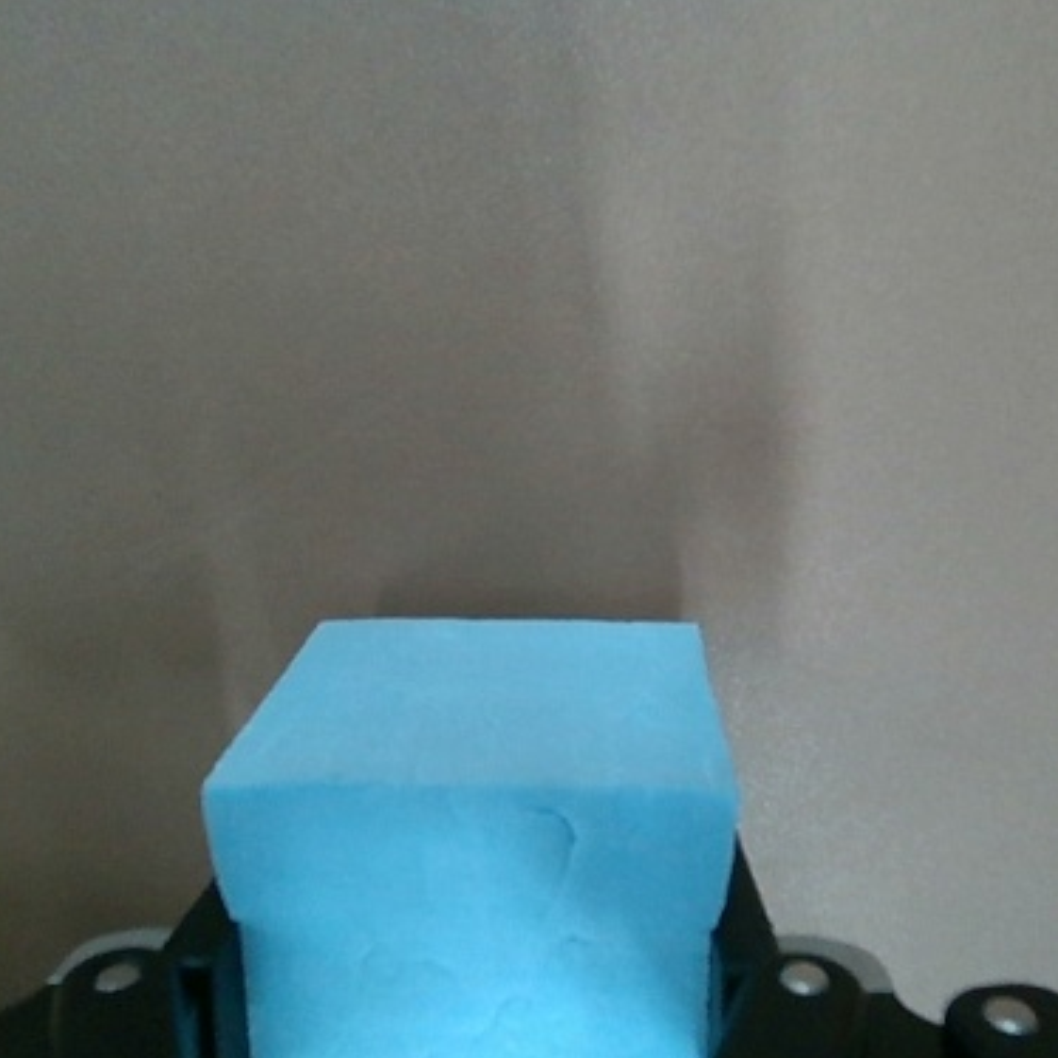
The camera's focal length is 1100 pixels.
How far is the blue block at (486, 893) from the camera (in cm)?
12.4
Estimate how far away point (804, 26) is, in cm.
16.6
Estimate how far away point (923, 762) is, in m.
0.193
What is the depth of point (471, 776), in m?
0.121
